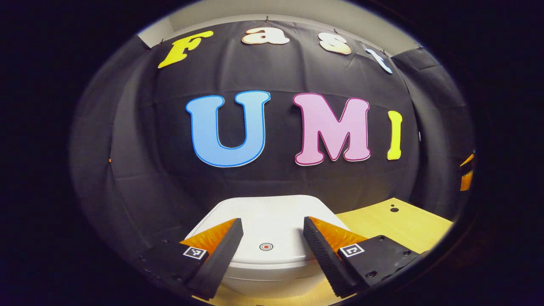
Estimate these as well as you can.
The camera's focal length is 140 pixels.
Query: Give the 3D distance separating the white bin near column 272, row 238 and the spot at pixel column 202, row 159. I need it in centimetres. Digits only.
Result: 43.7
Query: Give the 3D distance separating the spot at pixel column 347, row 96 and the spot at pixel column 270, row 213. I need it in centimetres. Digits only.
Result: 57.6
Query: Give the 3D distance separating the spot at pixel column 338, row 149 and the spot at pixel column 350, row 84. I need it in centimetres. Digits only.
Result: 35.3
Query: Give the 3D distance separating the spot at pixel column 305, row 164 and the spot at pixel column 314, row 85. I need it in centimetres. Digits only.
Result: 35.8
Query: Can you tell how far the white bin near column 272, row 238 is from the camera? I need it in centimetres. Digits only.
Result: 13.5
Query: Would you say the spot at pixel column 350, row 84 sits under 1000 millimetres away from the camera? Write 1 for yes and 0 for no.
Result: 1
